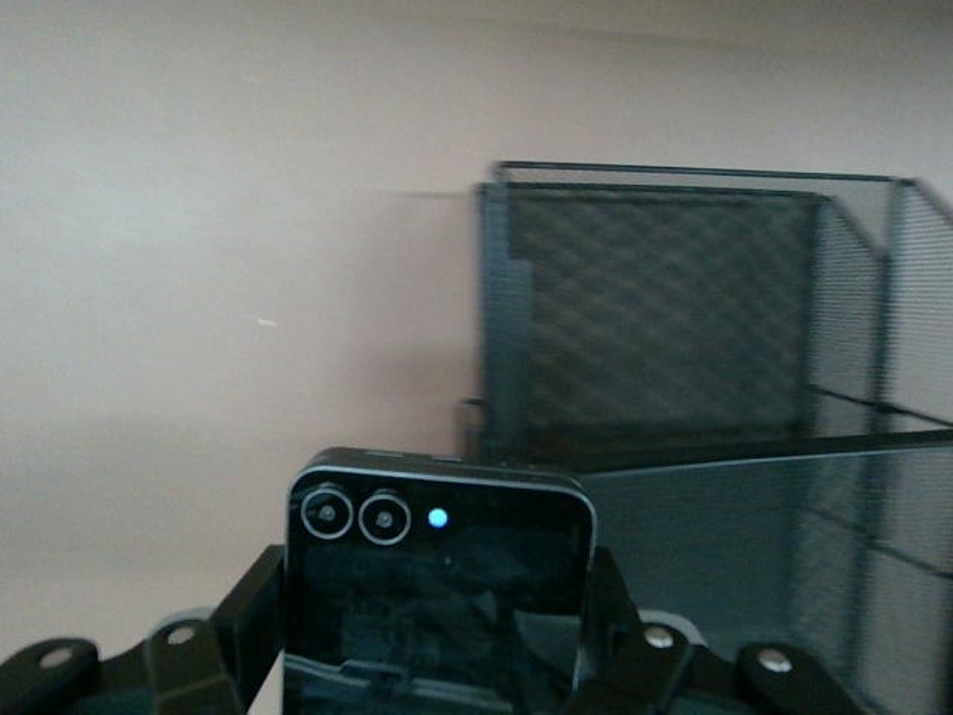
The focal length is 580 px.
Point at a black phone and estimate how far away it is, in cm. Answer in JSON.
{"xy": [438, 569], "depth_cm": 13.4}
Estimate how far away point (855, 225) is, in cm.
36.8
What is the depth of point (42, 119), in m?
0.314
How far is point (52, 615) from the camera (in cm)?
34.7
